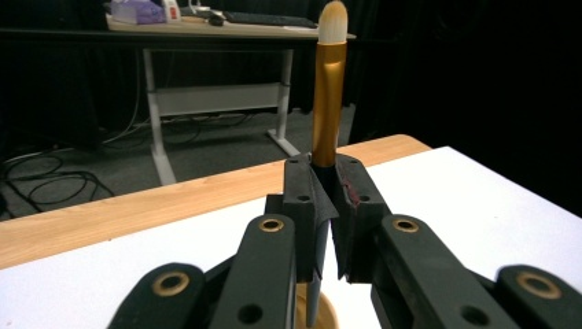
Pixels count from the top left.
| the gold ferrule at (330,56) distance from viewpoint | 3.5 in |
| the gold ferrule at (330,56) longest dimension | 1.6 in |
